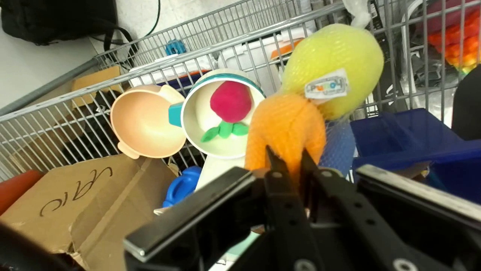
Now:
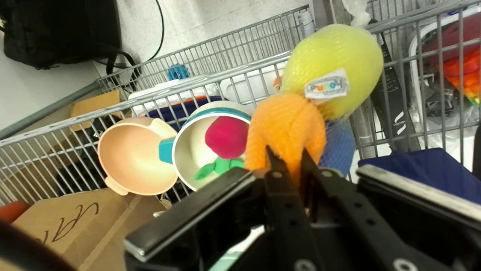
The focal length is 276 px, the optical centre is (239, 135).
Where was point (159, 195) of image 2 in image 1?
[167, 160]
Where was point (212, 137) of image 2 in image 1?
[217, 102]
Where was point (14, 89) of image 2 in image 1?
[16, 66]
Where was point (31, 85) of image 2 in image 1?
[31, 61]
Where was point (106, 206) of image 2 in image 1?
[119, 169]
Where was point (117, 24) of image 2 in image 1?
out of view
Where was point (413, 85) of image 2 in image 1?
[405, 56]
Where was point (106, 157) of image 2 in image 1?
[118, 123]
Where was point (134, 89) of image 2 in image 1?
[132, 65]
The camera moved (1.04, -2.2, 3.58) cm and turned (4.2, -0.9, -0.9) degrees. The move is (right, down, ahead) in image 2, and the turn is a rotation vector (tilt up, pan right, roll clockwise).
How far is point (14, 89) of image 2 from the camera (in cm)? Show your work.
In image 1: (16, 66)
Lens distortion: small
Without the rotation = (16, 66) rotated by (-4.2, 0.9, 0.9) degrees = (27, 85)
Shift in x = 27 - 14 = 13 px
Pixels from centre = 27 - 239 = -212 px
Depth = (focal length · move right - pixels from centre · move ahead) / shift = (276 · 1.04 - (-212) · 3.58) / 13 = (287.04 - (-758.96)) / 13 = 1046 / 13 = 80.5 cm
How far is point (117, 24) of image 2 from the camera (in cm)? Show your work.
In image 1: out of view, so can't triangulate
Depth by eye ≈ 105.9 cm
